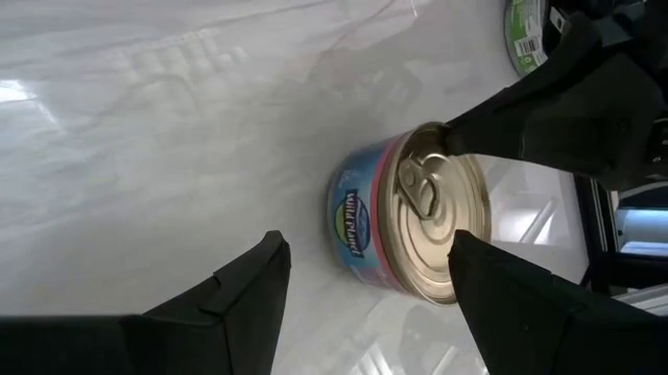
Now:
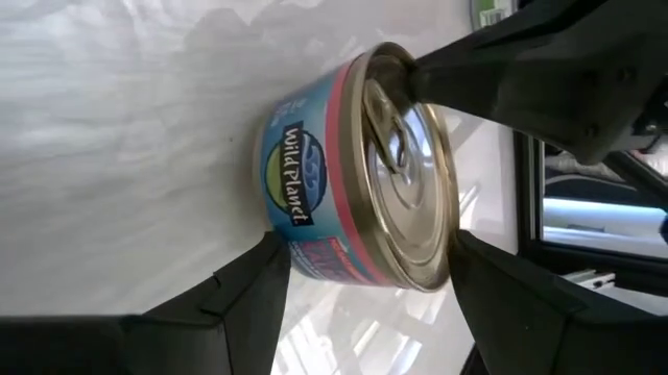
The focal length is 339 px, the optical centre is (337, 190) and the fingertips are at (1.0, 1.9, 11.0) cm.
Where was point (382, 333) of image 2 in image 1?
[459, 359]
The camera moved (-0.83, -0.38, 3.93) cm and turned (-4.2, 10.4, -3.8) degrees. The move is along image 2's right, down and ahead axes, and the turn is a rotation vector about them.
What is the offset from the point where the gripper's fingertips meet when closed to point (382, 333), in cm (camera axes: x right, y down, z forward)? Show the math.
Same point in image 1: (459, 359)
Lens distortion: small
Corrected for the turn = (459, 359) rotated by (4.2, -10.4, 3.8) degrees = (381, 328)
Shift in y = 328 − 333 = -5 px, too small to triangulate
Depth by eye ≈ 20.8 cm
Right of the camera = (x − centre x) × depth / focal length = (382 − 337) × 20.8 / 339 = 2.8 cm
Down from the camera = (y − centre y) × depth / focal length = (333 − 190) × 20.8 / 339 = 8.8 cm
Offset = (right, down, depth) − fingertips = (2.8, 8.8, 20.8) − (1.0, 1.9, 11.0) = (1.8, 6.9, 9.8) cm
Between the fingers? no
